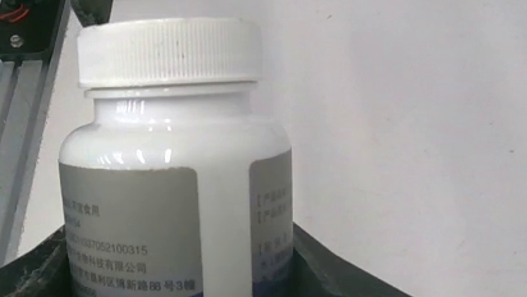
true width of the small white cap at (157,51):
11 mm
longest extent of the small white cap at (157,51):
35 mm
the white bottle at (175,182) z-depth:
86 mm
